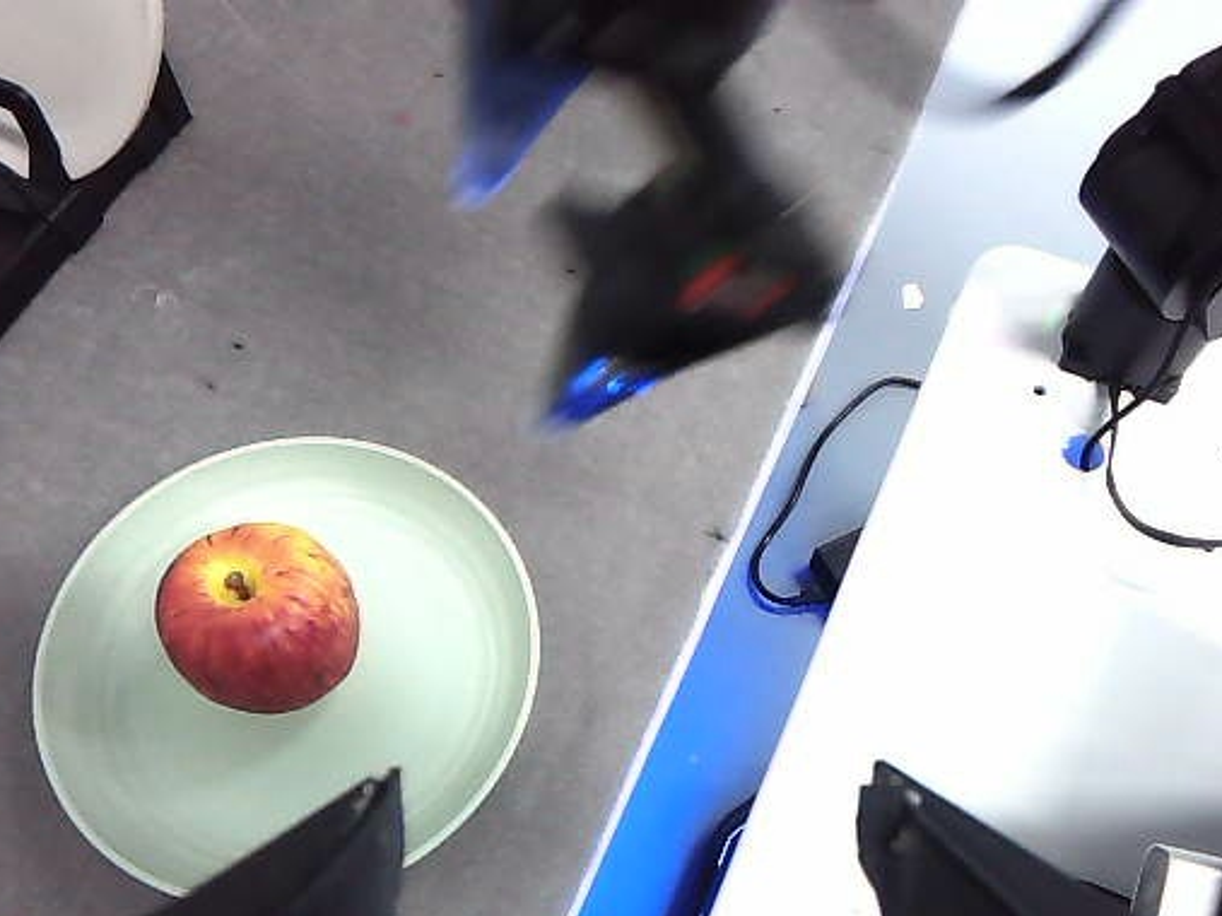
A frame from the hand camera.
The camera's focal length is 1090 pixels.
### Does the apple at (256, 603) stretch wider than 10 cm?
No

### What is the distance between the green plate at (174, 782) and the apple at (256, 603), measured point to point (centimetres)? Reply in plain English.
A straight line from the green plate at (174, 782) to the apple at (256, 603) would be 10.5 cm long.

